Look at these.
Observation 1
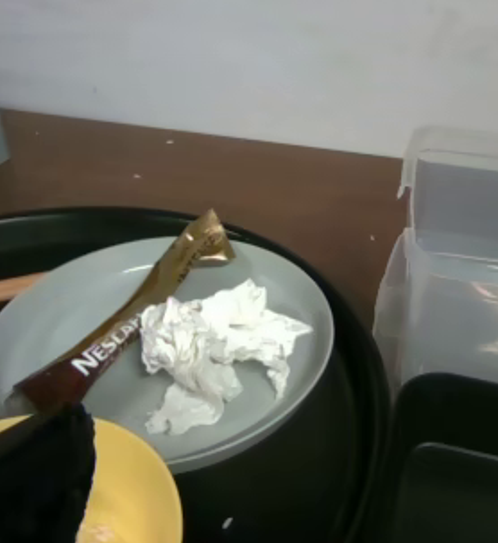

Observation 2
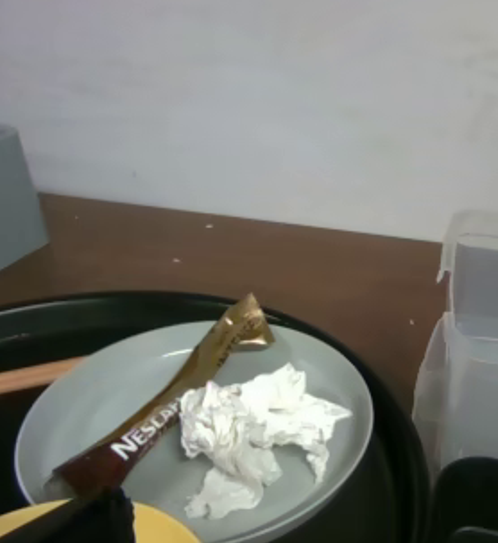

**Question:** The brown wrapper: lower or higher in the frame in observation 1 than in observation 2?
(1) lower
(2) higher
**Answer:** (2)

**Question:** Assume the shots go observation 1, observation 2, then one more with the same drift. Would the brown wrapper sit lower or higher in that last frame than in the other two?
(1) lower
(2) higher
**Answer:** (1)

